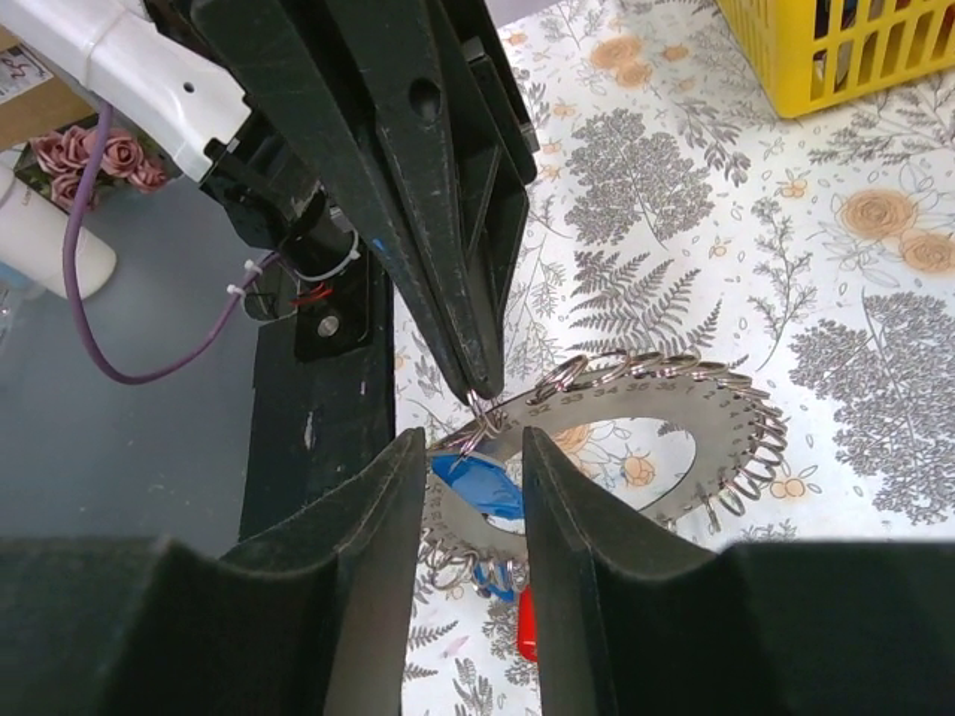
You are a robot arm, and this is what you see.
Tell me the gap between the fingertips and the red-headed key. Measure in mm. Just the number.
193

